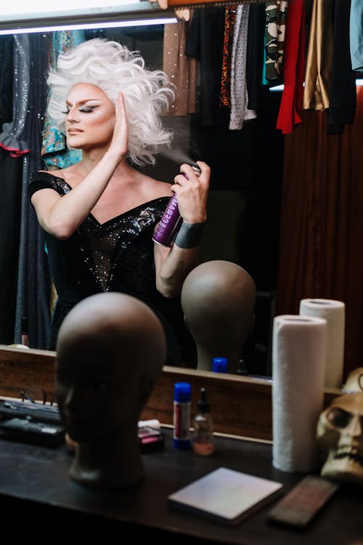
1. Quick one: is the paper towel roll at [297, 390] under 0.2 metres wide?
Yes.
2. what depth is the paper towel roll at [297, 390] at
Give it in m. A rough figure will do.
1.4
